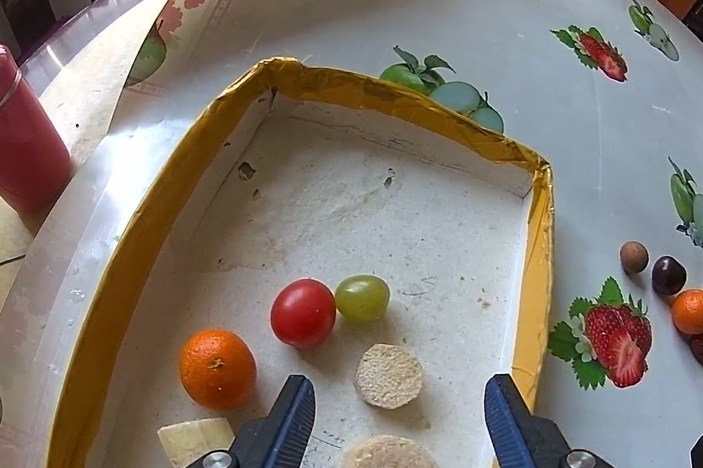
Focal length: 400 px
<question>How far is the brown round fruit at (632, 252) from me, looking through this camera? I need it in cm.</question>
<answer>24.2 cm</answer>
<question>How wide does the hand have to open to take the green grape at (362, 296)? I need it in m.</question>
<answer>0.025 m</answer>
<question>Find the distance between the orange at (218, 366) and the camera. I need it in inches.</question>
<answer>6.0 in</answer>
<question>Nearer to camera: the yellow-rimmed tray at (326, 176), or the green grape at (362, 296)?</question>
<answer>the green grape</answer>
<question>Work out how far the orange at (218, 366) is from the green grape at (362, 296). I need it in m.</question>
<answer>0.074 m</answer>
